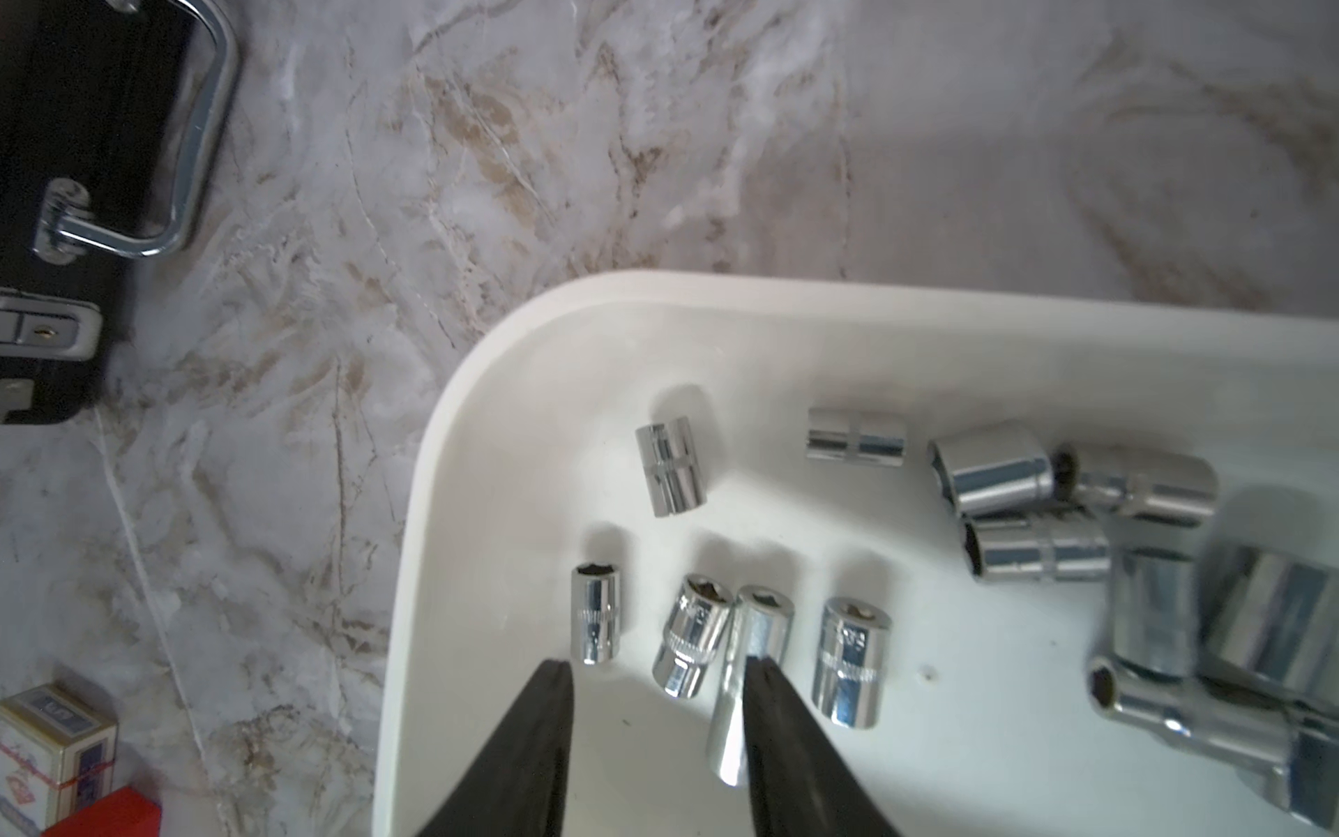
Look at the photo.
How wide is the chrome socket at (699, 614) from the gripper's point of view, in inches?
0.7 in
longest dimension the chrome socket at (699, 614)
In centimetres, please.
3.6 cm
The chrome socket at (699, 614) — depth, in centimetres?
13.9 cm
